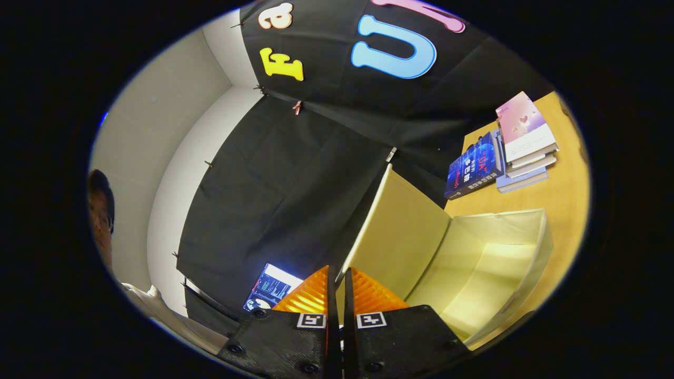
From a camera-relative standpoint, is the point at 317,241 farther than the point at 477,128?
Yes

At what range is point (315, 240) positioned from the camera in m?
0.929

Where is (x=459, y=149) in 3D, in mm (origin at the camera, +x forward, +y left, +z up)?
(737, -630, 289)

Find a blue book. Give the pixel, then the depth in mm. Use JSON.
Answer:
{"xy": [473, 167], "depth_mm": 422}

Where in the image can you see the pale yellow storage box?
(532, 247)

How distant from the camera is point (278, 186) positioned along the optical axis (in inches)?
38.50

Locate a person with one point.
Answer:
[102,211]

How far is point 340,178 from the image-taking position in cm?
96.9

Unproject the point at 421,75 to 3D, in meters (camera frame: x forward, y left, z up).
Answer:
(0.441, -0.300, 0.525)

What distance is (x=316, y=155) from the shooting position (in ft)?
3.257

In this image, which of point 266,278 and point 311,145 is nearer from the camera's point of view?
point 266,278

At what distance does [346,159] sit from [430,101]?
23.32 inches

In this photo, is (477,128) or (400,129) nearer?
(477,128)

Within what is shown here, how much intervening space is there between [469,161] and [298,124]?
1.010m

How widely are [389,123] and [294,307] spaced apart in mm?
990

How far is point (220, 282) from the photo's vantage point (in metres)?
0.882

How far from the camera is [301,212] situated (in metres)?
0.951

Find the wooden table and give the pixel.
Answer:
(568, 179)

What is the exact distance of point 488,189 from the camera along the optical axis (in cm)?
36.5

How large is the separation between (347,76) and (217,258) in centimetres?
149.5

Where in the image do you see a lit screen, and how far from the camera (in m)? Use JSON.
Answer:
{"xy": [271, 288], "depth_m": 0.777}

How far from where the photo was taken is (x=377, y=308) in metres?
0.077
